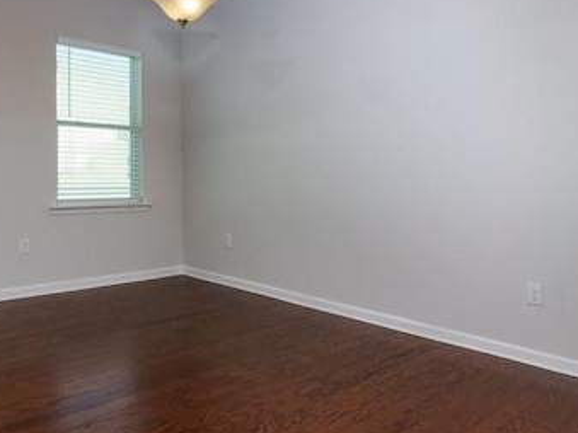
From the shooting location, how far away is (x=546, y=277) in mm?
3411

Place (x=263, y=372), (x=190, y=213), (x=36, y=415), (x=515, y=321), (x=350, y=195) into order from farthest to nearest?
(x=190, y=213), (x=350, y=195), (x=515, y=321), (x=263, y=372), (x=36, y=415)

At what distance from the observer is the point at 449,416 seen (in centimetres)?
263

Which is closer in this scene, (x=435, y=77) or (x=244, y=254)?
(x=435, y=77)

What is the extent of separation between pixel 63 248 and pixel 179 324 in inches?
57.4

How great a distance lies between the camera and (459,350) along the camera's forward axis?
12.0 feet

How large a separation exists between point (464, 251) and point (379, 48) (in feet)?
4.93

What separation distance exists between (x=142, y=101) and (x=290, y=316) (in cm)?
244

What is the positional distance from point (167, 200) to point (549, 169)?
3268 millimetres

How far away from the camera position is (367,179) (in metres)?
4.10

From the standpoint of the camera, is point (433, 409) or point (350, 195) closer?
point (433, 409)

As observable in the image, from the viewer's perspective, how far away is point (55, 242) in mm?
4414

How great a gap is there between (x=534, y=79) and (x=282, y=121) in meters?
1.87

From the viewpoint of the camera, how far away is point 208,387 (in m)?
2.72

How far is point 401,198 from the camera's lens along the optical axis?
155 inches

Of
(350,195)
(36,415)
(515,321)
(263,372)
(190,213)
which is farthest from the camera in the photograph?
(190,213)

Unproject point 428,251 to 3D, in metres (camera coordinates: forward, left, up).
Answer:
(3.86, -0.89, -0.22)

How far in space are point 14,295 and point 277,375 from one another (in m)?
2.46

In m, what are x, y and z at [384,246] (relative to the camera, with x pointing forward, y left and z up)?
(4.06, -0.65, -0.20)

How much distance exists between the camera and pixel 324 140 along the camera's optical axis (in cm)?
430

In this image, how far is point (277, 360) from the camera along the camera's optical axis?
10.5 feet

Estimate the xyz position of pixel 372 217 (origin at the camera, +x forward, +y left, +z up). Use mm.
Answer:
(4099, -575, 4)

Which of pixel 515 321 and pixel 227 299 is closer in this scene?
pixel 515 321
